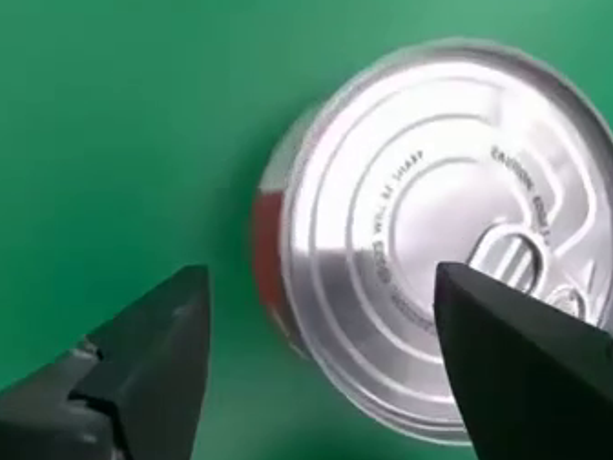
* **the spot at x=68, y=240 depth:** 133 millimeters
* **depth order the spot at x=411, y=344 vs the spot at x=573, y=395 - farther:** The spot at x=411, y=344
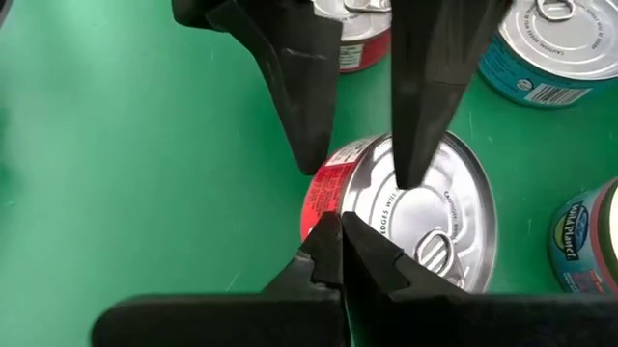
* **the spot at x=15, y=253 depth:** 181 millimeters
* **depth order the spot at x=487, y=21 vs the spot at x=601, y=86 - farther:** The spot at x=601, y=86
